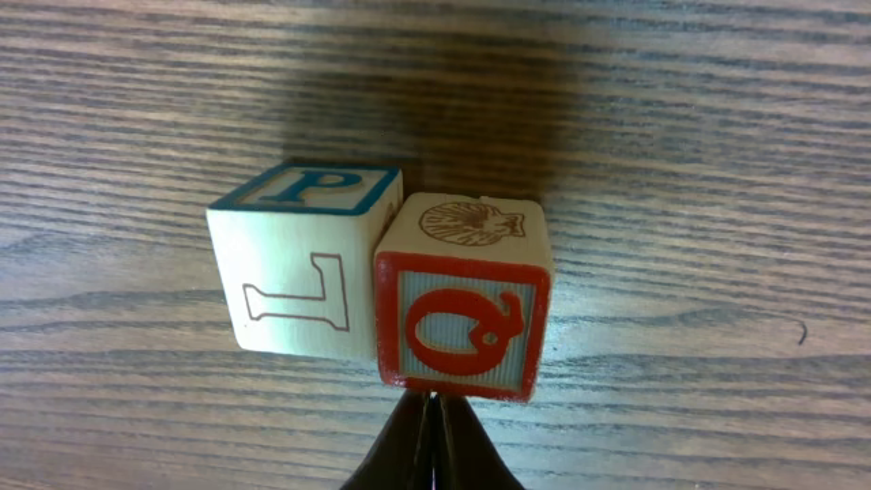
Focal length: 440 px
[INFO] the pale wooden block near (x=297, y=225) size along longest axis: 4.0 cm
[INFO] true width of the pale wooden block near (x=297, y=225): 2.8 cm
